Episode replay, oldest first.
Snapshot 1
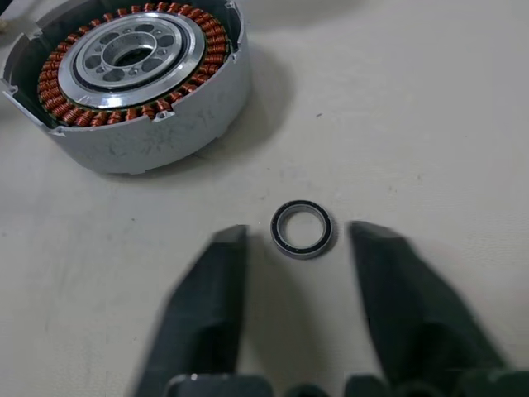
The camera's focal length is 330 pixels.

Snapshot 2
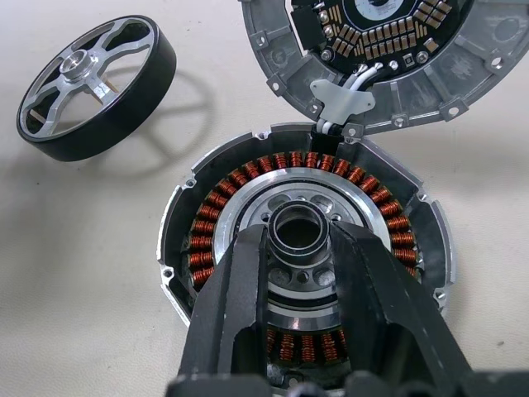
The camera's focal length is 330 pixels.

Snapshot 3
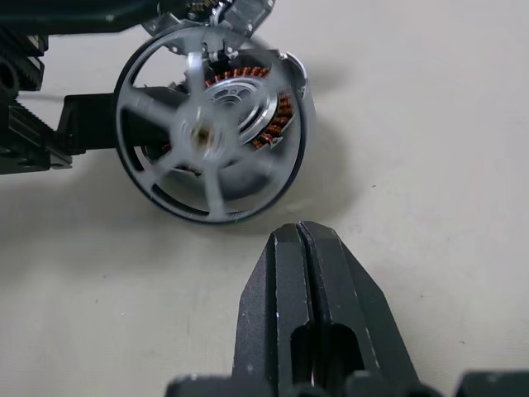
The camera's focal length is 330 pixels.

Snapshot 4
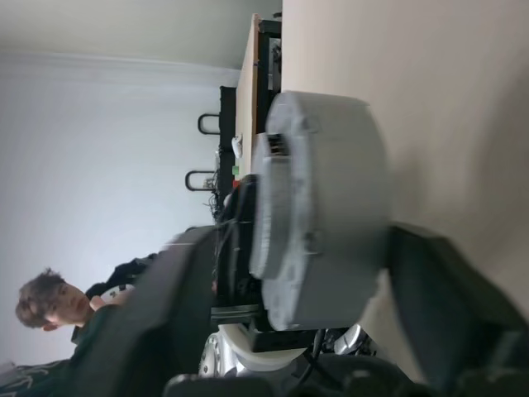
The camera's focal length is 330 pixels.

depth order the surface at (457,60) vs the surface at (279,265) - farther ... surface at (457,60)
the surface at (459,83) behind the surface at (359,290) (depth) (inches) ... 2.4
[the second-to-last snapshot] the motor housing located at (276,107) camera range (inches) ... 5.1
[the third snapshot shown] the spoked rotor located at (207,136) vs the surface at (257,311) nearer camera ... surface at (257,311)
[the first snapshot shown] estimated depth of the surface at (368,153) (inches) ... 4.8
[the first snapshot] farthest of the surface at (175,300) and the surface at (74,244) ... surface at (74,244)
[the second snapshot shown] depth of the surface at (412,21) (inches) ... 4.0
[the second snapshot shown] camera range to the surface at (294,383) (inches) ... 3.6
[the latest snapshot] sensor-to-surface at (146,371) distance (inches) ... 2.4
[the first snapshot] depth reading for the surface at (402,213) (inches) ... 4.3
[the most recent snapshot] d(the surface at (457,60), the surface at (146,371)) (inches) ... 7.3
